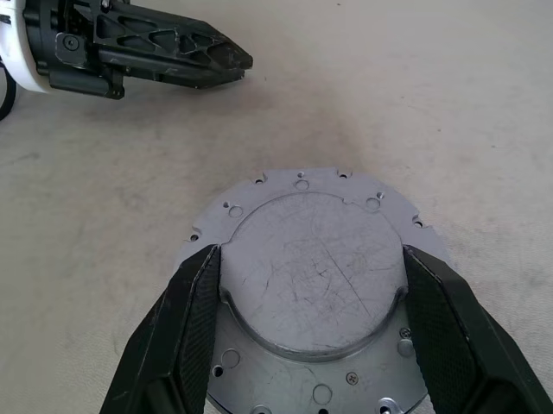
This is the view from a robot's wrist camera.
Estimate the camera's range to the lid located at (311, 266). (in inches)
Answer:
4.0 in
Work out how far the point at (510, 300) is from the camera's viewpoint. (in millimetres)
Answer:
131 mm
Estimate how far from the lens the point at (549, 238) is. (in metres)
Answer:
0.146 m
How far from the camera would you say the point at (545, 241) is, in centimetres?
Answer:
14.5 cm
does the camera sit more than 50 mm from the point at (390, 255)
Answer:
yes
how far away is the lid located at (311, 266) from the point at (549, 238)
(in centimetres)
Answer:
11.9 cm
